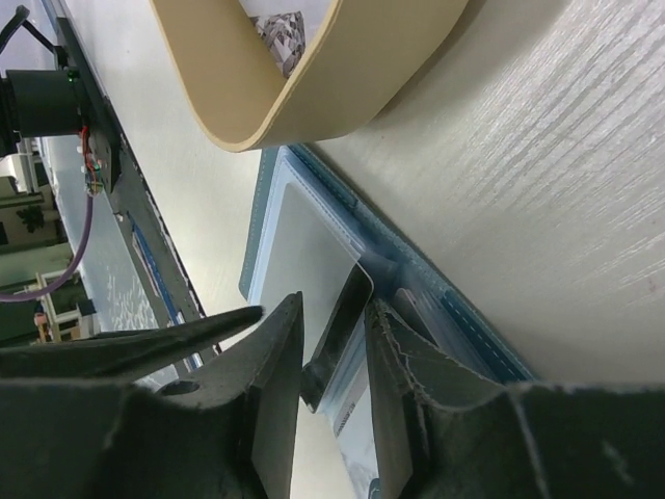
> Along the tool's pointing axis, how far past the tip is the tan tray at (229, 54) (cm)? Leave out the unit.
6.9
> Lateral shift needed to align the end effector with the tan tray (cm)?
left by 3.6
